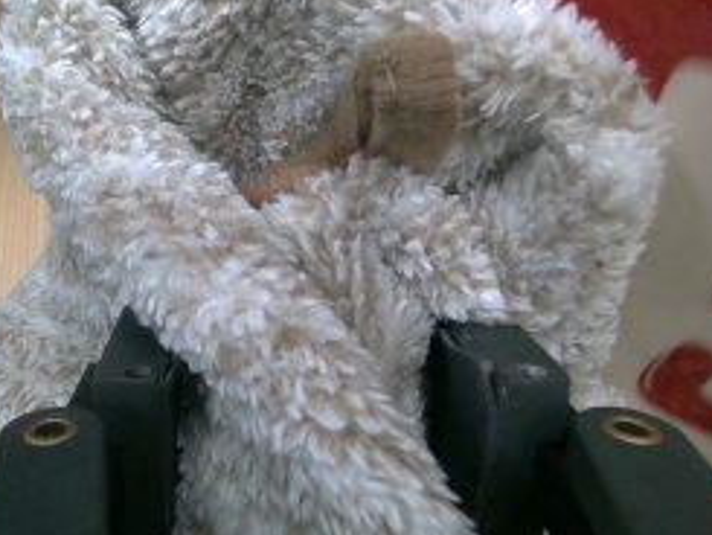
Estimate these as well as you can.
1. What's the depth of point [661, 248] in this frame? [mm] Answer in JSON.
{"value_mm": 168}
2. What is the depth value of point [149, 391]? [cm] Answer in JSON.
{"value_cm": 7.0}
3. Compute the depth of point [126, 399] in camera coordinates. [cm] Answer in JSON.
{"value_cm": 7.0}
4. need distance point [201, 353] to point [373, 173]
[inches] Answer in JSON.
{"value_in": 1.4}
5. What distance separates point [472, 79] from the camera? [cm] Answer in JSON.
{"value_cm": 8.8}
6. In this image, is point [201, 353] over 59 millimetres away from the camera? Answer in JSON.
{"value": true}
